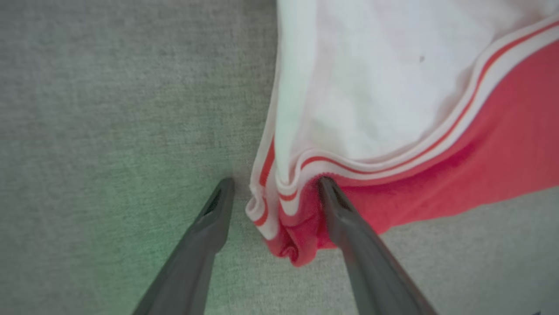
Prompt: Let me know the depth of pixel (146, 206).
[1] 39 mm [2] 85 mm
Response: 2

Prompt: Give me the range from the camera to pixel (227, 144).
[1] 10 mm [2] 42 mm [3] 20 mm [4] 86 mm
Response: 4

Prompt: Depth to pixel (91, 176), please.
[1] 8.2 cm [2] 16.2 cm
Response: 1

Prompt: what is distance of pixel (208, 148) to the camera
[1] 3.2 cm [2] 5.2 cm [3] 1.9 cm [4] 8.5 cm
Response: 4

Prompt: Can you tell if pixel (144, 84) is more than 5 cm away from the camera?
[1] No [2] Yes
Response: 2

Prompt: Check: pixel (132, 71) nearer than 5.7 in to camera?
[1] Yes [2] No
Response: 1

